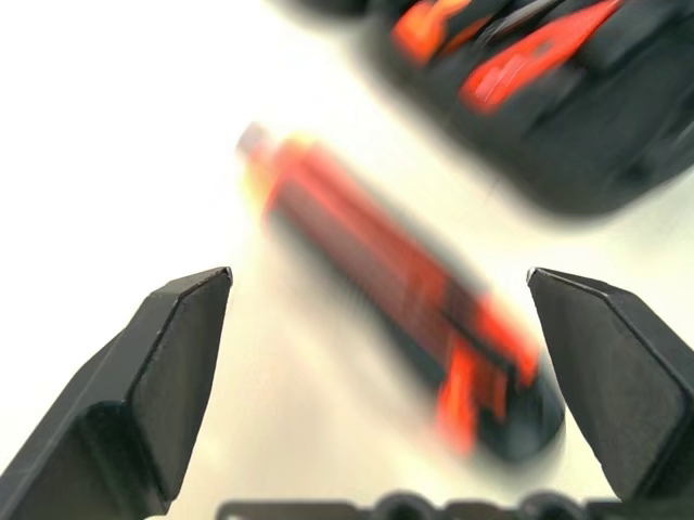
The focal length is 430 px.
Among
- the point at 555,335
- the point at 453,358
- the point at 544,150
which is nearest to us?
the point at 555,335

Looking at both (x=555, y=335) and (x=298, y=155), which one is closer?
(x=555, y=335)

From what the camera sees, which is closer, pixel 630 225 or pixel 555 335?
pixel 555 335

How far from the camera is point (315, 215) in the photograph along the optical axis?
0.143m

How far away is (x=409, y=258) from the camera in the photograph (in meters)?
0.135

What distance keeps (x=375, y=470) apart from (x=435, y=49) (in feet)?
0.517

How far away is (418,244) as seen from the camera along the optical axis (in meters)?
0.138

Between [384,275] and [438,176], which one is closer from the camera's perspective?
[384,275]

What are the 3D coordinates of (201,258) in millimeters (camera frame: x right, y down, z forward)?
(-49, -1, 142)

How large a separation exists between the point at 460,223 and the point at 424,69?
0.062 m

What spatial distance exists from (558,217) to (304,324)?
0.101 meters

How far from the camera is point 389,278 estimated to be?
5.24 inches

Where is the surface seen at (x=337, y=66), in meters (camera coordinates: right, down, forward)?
(-0.004, -0.083, 0.182)

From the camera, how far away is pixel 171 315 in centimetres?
7.1

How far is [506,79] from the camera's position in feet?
0.540

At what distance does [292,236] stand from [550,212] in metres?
0.095

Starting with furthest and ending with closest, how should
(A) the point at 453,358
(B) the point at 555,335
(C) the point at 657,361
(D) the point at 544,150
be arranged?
(D) the point at 544,150, (A) the point at 453,358, (B) the point at 555,335, (C) the point at 657,361

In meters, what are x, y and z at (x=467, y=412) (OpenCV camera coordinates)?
(0.033, 0.042, 0.118)

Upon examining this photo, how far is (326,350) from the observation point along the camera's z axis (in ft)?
0.434

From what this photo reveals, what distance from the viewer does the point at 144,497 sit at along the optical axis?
6.6cm

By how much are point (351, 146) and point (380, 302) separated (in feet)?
0.224

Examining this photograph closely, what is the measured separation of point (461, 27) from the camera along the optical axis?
0.585 feet

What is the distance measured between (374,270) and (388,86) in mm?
90
